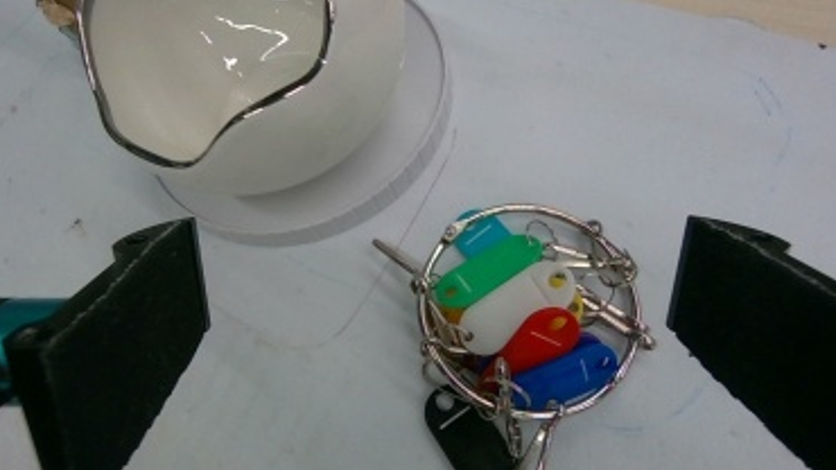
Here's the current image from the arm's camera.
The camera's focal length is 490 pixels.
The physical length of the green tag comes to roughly 4.8 centimeters.
